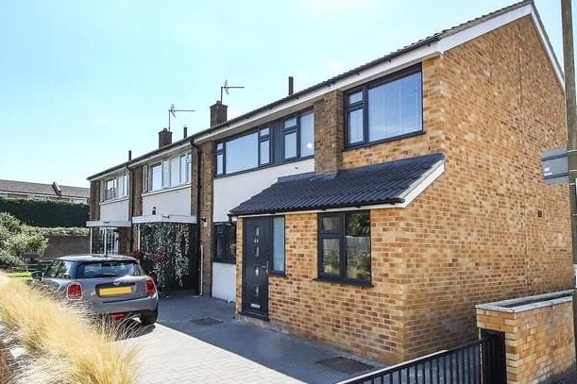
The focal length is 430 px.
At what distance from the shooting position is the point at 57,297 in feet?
24.7

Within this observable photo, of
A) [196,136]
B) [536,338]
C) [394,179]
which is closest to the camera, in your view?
[536,338]

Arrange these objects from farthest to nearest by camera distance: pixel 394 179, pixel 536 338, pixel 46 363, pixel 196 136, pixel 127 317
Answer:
pixel 196 136
pixel 127 317
pixel 394 179
pixel 536 338
pixel 46 363

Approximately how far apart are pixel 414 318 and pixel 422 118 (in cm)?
339

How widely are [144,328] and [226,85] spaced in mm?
9836

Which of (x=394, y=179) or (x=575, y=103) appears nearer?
(x=575, y=103)

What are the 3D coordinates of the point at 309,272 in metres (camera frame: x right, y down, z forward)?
(0.40, 1.53, 8.01)

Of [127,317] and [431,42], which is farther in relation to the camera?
[127,317]

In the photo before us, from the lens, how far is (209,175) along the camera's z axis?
1355cm

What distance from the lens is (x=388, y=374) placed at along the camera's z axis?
12.2ft

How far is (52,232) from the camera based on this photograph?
1074 inches

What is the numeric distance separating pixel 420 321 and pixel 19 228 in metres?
28.0

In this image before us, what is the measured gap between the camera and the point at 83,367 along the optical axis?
261 centimetres

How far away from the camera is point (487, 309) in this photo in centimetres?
511

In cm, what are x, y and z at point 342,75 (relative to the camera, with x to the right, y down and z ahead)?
(107, -228, 847)

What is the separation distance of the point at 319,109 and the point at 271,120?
2.10 meters

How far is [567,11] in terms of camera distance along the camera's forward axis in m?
5.64

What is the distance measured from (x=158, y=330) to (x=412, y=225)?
18.1 ft

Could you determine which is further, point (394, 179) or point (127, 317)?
point (127, 317)

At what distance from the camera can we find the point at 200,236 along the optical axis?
1391cm

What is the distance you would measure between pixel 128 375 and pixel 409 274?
4.75 meters

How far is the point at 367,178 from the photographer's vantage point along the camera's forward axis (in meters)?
7.60

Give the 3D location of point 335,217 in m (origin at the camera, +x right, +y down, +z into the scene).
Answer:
(0.86, 0.47, 7.61)
